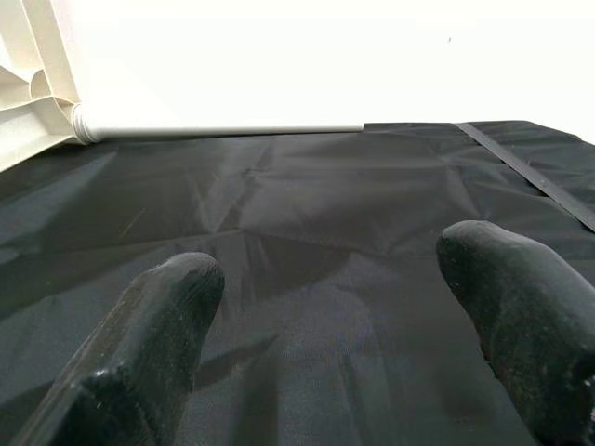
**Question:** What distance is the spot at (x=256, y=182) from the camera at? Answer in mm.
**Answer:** 362

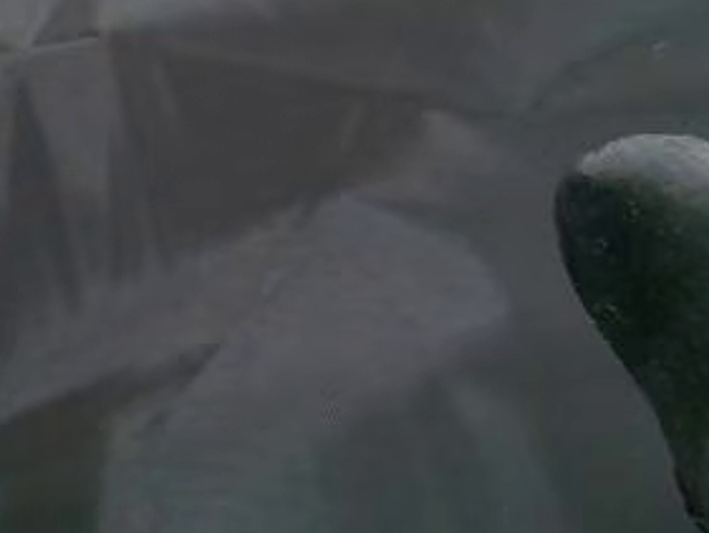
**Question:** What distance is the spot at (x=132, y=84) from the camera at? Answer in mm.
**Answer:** 238

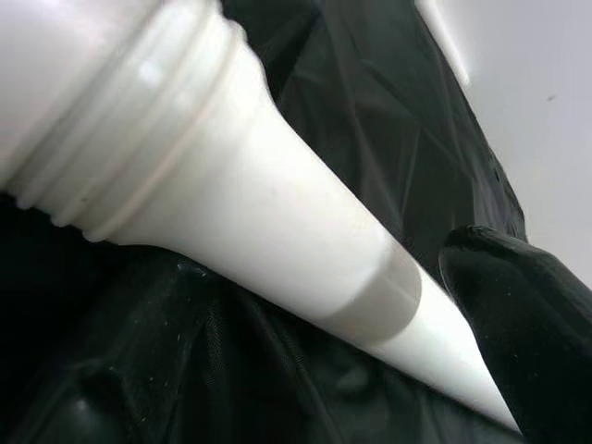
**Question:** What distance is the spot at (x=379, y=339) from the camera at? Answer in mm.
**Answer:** 108

